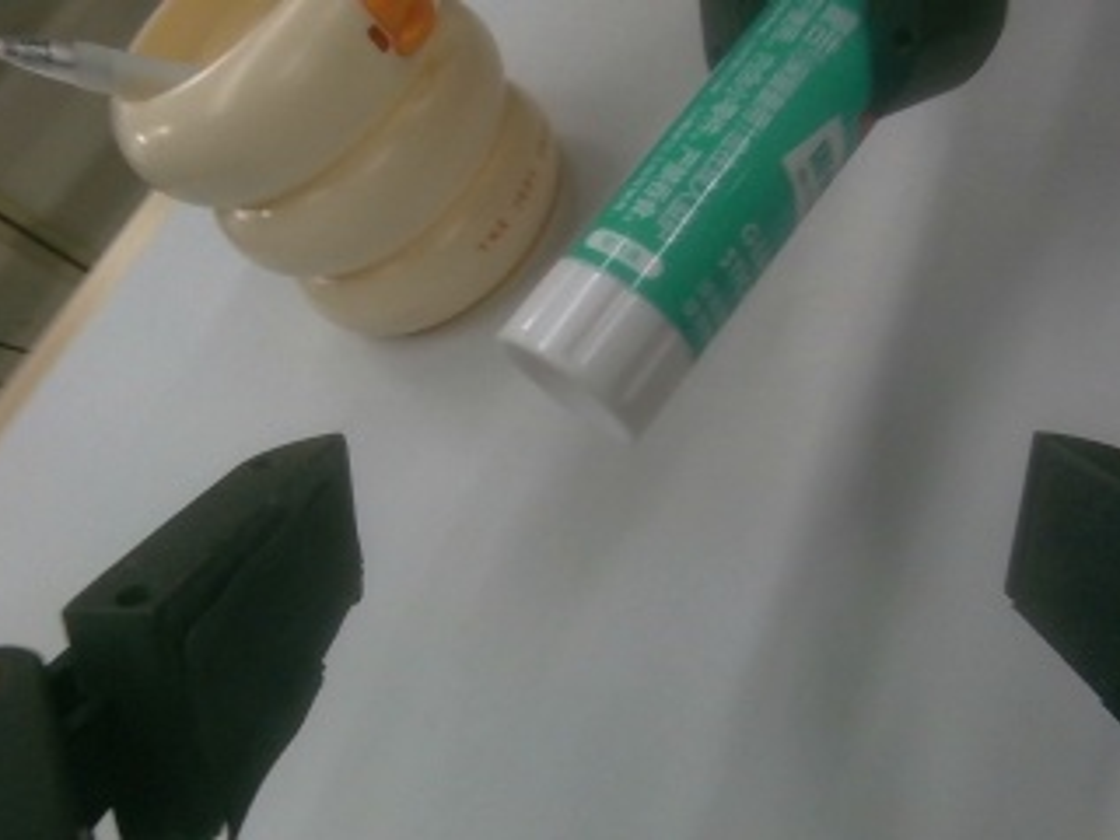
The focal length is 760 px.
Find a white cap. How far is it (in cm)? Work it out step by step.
Position in the image: (593, 341)
Edges: (534, 295), (662, 398)
Size in the image = sqrt((662 - 534)^2 + (398 - 295)^2) = 164 px
Real size: about 2.3 cm
Distance from the camera = focal length * real size / size in the image = 760 * 2.3 / 164 = 10.7 cm
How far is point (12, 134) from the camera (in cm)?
120.1
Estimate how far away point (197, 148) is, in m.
0.186
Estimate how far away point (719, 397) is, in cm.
19.2
